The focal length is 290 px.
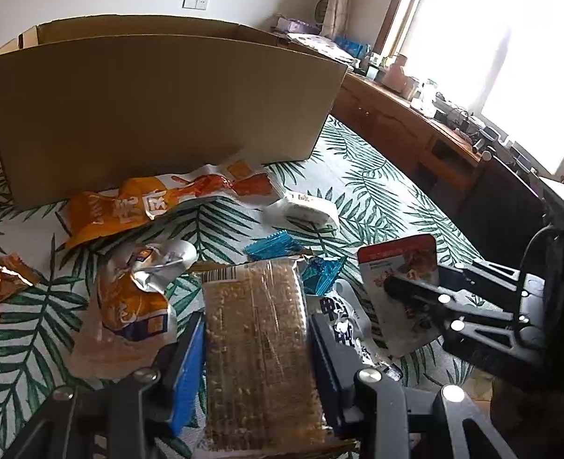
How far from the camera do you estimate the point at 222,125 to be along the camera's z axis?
0.734 ft

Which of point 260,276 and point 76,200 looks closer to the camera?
point 260,276

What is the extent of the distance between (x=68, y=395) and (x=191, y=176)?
7.70 inches

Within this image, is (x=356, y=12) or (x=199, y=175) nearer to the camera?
(x=199, y=175)

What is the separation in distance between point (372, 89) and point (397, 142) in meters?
0.315

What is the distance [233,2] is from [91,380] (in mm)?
2272

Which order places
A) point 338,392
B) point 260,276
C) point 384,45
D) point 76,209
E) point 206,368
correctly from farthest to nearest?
1. point 384,45
2. point 76,209
3. point 260,276
4. point 206,368
5. point 338,392

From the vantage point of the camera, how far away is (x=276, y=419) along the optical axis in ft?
0.285

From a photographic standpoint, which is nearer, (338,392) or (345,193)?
(338,392)

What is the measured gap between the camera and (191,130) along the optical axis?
209mm

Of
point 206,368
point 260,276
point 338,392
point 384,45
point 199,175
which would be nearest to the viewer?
point 338,392

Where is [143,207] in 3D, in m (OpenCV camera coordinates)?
(-0.090, -0.015, 0.173)

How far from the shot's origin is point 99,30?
0.245 metres

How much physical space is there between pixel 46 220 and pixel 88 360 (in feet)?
0.382

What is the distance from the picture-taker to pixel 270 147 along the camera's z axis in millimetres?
279

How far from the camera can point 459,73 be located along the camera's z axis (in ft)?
4.339

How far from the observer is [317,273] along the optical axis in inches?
7.03

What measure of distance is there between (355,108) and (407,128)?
34.0cm

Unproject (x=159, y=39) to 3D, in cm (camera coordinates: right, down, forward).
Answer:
(-7.2, -12.0, 13.7)

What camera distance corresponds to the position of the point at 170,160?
218mm

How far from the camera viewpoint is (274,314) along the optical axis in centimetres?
11.2

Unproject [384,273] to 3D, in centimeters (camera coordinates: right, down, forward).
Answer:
(7.4, 3.1, 19.6)

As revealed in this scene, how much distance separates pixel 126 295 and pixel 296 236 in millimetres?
139
